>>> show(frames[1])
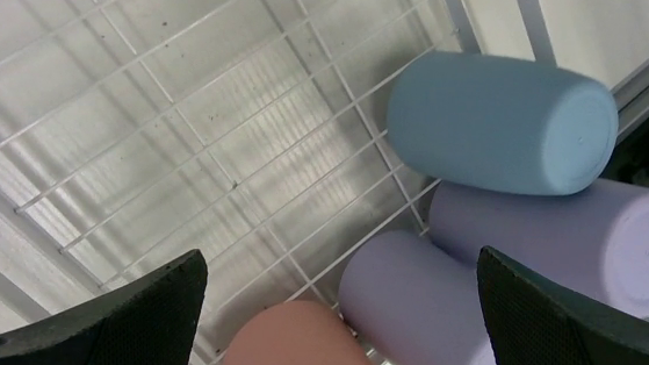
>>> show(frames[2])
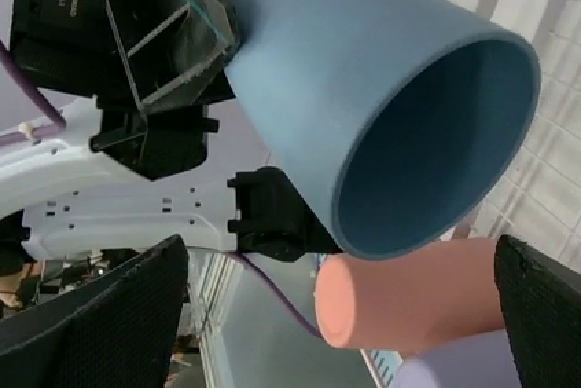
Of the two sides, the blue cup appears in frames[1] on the right.
